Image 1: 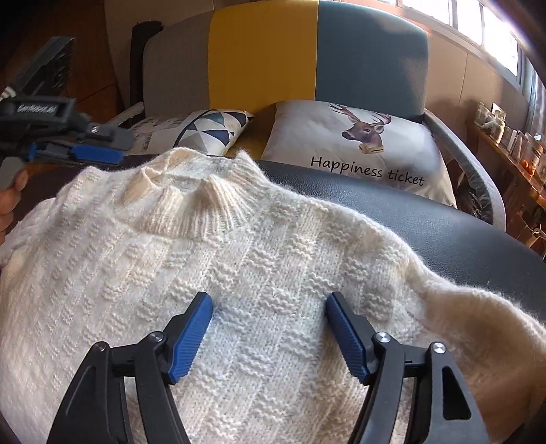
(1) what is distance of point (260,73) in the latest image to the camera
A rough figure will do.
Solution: About 54 centimetres
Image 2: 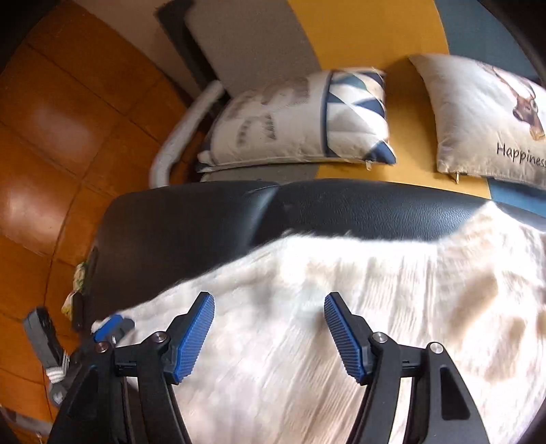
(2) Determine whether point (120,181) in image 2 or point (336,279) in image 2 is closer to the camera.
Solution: Point (336,279) in image 2
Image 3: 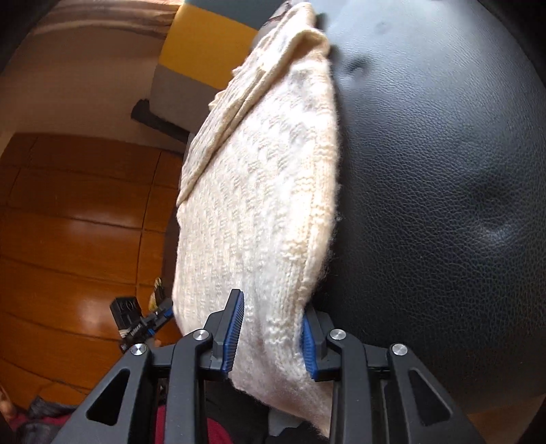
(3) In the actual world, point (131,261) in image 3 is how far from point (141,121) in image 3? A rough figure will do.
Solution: About 98 centimetres
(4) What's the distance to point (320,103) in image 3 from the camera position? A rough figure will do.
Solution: About 12 centimetres
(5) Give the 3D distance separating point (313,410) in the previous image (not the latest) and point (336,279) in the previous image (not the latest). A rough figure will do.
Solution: About 9 centimetres
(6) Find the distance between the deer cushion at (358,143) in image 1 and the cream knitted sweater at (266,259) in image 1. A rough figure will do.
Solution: About 43 centimetres
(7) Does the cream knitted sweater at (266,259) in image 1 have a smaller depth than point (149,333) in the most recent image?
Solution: Yes
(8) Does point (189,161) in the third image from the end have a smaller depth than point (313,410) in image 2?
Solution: No
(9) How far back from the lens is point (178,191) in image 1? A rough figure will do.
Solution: About 17 centimetres
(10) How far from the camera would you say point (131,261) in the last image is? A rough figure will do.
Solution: About 123 centimetres
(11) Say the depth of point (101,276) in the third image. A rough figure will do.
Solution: About 108 centimetres
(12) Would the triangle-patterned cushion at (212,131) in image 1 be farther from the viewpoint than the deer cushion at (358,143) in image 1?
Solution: Yes
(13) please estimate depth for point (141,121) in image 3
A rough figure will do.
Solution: About 109 centimetres
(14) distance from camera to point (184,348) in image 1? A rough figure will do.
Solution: About 7 centimetres
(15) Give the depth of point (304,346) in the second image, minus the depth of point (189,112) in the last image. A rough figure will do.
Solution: -88 centimetres
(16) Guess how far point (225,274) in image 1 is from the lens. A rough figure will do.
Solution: About 13 centimetres
